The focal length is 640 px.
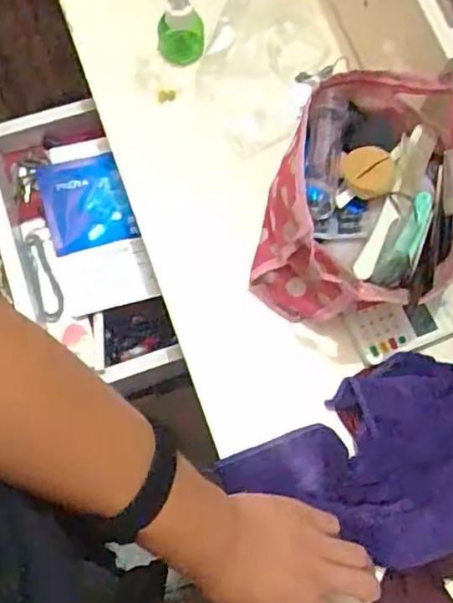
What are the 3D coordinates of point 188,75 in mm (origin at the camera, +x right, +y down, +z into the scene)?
(-37, -222, 643)

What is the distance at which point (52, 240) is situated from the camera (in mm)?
666

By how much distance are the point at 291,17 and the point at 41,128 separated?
0.294 m

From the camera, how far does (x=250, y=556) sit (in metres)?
0.404

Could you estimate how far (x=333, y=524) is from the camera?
0.463m

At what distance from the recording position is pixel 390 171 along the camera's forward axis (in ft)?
1.626

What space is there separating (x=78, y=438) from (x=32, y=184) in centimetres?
45.4

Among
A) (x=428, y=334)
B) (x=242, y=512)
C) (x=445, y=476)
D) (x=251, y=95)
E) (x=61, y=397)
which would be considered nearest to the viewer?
(x=61, y=397)

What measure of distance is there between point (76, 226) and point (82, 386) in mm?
384

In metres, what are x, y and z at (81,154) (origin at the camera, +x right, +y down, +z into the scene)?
(-0.155, -0.157, 0.694)

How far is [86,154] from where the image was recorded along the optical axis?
69.3 centimetres

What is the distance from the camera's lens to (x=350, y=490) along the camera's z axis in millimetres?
495

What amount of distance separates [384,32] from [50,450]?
0.469m

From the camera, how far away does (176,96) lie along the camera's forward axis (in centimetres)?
62.8

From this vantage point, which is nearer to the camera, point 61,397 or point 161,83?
point 61,397

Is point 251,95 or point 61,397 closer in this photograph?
point 61,397

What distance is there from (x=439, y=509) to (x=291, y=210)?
0.253m

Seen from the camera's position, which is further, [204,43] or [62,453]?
[204,43]

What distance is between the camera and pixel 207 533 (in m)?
0.386

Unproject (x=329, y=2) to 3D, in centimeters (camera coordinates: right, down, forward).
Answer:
(9.8, -28.4, 62.2)

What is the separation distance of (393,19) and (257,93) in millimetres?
132

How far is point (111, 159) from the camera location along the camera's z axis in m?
0.665

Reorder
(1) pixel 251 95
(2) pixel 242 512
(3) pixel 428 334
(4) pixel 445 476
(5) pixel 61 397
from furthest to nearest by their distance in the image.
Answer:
(1) pixel 251 95 > (3) pixel 428 334 > (4) pixel 445 476 > (2) pixel 242 512 > (5) pixel 61 397
